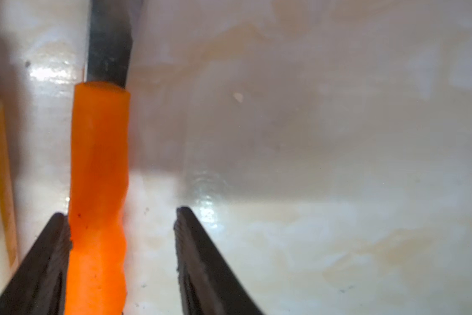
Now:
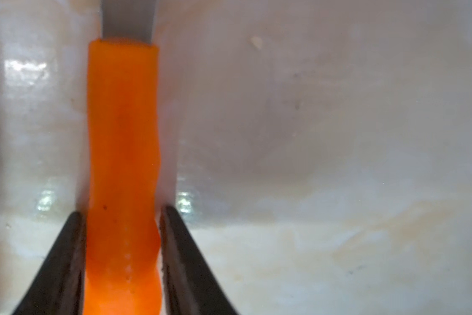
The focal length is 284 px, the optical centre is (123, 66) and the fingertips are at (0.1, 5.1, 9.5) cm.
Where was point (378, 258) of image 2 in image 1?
[367, 279]
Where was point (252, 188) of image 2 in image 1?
[243, 212]
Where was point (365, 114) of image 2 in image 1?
[338, 153]
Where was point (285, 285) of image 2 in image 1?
[282, 299]
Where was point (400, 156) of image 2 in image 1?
[375, 190]
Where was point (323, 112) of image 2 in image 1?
[301, 150]
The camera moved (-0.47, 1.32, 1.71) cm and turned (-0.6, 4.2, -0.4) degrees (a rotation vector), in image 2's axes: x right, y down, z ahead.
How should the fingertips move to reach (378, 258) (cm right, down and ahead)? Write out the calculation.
Same point in image 1: (367, 279)
Lens distortion: small
Without the rotation = (367, 279) rotated by (0.6, -4.2, 0.4) degrees = (330, 264)
Parallax in x = 330 − 378 = -48 px
Pixels from centre = 330 − 123 = 207 px
Depth = (focal length × move right − pixels from centre × move ahead) / parallax = (284 × (-0.47) − 207 × 1.71) / (-48) = (-133.48 − 353.97) / (-48) = -487.45 / (-48) = 10.2 cm
Right of the camera ≈ 9.2 cm
Down from the camera ≈ 6.5 cm
From the fingertips = (right, down, depth) − fingertips = (9.2, 6.5, 10.2) − (0.1, 5.1, 9.5) = (9.1, 1.4, 0.7) cm
Between the fingers? no
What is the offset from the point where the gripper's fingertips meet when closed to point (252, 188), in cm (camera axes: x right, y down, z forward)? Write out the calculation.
Same point in image 1: (243, 212)
Lens distortion: small
Without the rotation = (243, 212) rotated by (0.6, -4.2, 0.4) degrees = (218, 205)
Parallax in x = 218 − 252 = -34 px
Pixels from centre = 218 − 123 = 95 px
Depth = (focal length × move right − pixels from centre × move ahead) / parallax = (284 × (-0.47) − 95 × 1.71) / (-34) = (-133.48 − 162.45) / (-34) = -295.93 / (-34) = 8.7 cm
Right of the camera ≈ 4.0 cm
Down from the camera ≈ 3.5 cm
From the fingertips = (right, down, depth) − fingertips = (4.0, 3.5, 8.7) − (0.1, 5.1, 9.5) = (3.9, -1.6, -0.8) cm
Between the fingers? maybe
